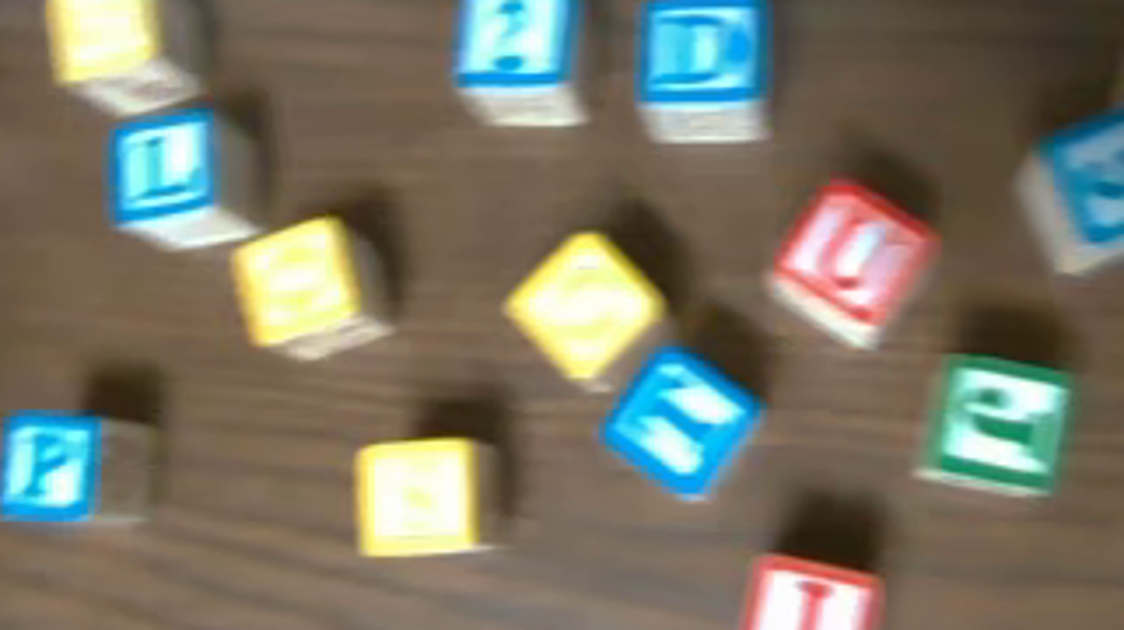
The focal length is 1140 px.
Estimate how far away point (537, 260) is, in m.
0.34
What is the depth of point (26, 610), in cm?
36.2
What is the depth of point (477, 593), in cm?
33.3
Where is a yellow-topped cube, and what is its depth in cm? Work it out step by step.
Position in the image: (586, 306)
Edges: (544, 265), (633, 354)
Size in the image = sqrt((633 - 544)^2 + (354 - 265)^2) = 126 px
Actual size: about 3.4 cm
Distance = focal length * actual size / size in the image = 1140 * 3.4 / 126 = 30.8 cm
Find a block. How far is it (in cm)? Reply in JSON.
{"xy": [1115, 197], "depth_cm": 27.7}
